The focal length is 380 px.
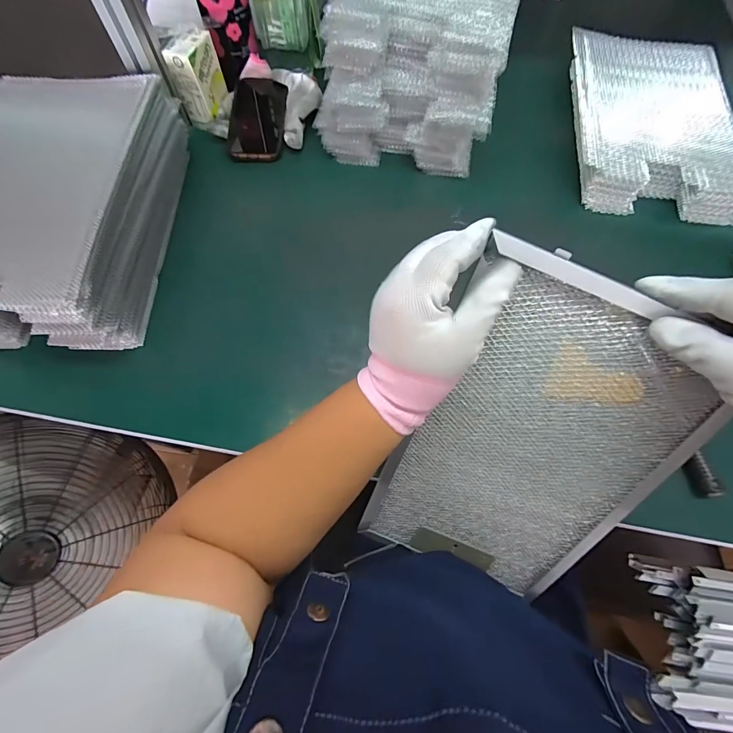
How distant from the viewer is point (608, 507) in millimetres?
328

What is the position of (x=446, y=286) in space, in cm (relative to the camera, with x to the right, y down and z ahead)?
(4.9, -4.9, 22.8)

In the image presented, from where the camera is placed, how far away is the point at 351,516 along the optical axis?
17.25 inches

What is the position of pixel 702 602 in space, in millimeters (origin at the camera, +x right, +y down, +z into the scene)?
(416, 292, 465)

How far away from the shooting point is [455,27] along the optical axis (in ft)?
1.377

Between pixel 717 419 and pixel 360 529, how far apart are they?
340 millimetres

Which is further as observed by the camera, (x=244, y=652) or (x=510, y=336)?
(x=510, y=336)

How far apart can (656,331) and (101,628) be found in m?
0.335

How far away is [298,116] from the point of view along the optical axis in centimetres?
58.2

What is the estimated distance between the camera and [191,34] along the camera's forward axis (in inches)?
20.29

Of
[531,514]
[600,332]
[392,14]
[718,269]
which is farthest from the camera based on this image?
[718,269]

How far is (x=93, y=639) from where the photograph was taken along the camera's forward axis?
6.21 inches

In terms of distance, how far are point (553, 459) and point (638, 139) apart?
0.494 m

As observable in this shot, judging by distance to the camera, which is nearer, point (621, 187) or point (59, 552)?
point (621, 187)

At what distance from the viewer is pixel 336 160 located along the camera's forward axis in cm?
57.7

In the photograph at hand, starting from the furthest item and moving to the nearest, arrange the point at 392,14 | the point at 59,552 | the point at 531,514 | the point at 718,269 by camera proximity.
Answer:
1. the point at 59,552
2. the point at 718,269
3. the point at 392,14
4. the point at 531,514

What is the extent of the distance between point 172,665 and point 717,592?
0.606 m

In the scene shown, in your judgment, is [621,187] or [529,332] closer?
[529,332]

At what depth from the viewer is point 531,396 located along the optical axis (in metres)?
0.296

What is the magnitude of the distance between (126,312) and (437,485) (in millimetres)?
394

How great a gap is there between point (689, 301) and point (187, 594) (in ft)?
1.102

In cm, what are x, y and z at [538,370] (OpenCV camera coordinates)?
(12.9, 0.3, 28.3)

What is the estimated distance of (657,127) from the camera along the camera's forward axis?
0.540 m
